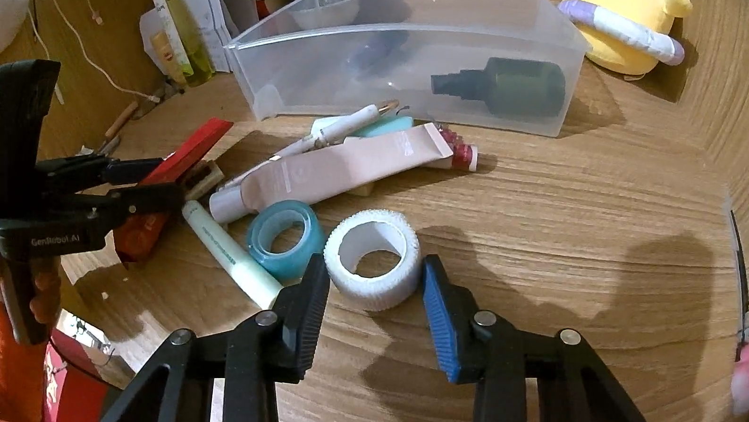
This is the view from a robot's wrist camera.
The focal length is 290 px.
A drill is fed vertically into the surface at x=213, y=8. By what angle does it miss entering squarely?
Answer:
86 deg
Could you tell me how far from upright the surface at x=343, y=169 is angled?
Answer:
75 deg
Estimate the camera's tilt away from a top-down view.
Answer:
38 deg
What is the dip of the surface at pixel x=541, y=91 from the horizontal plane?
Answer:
86 deg
